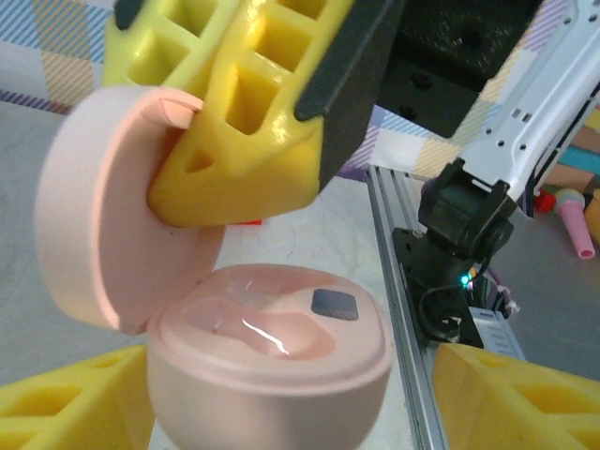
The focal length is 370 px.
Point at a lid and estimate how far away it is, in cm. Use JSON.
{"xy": [115, 264], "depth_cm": 5.7}
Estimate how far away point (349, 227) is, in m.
0.521
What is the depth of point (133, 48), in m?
0.073
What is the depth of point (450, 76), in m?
0.104
